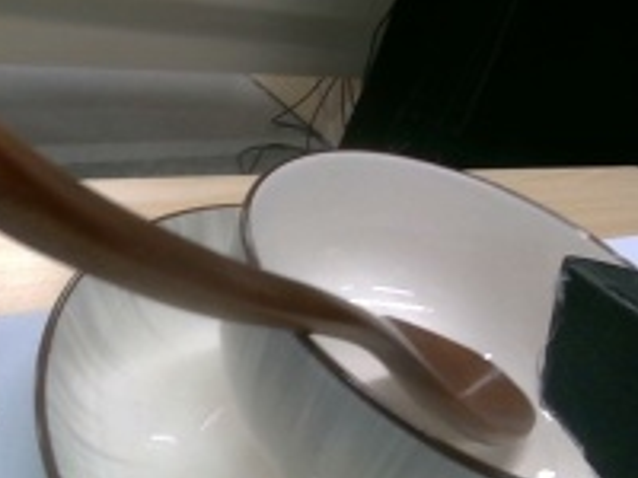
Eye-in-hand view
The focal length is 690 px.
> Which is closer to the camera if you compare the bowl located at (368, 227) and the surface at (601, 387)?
The surface at (601, 387).
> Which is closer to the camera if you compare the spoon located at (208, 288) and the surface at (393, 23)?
The spoon located at (208, 288).
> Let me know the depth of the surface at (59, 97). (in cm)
170.1 cm.
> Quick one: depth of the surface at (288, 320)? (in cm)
11.8 cm.
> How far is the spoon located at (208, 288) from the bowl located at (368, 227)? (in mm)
110 mm.
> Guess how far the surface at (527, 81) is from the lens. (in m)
1.446 m.
